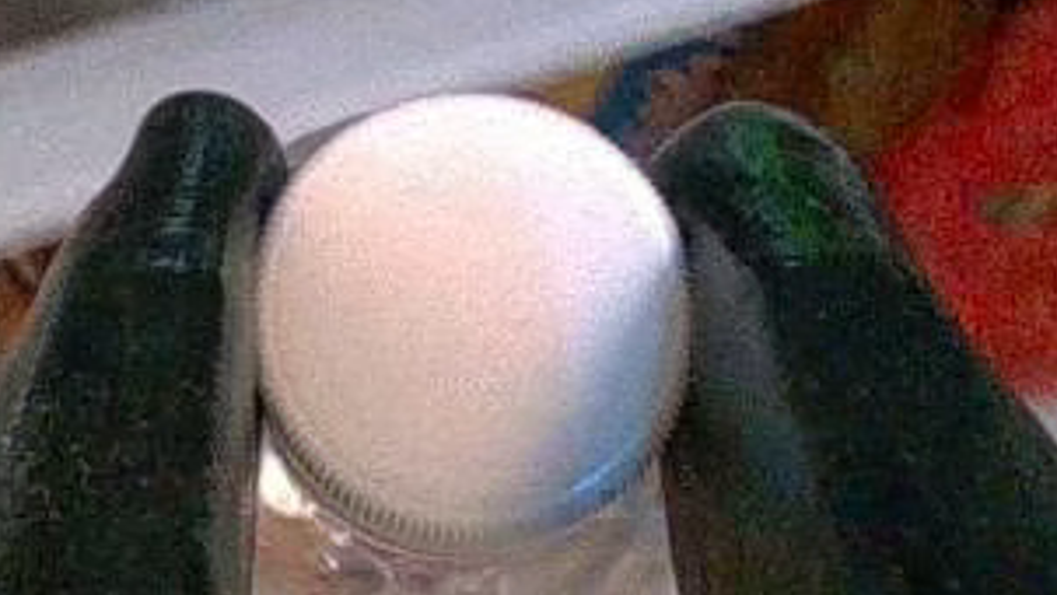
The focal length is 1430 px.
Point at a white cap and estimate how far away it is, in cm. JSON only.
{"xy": [470, 274], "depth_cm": 8.8}
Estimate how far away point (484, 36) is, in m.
0.222
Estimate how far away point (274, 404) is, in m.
0.086
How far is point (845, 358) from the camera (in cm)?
7.0
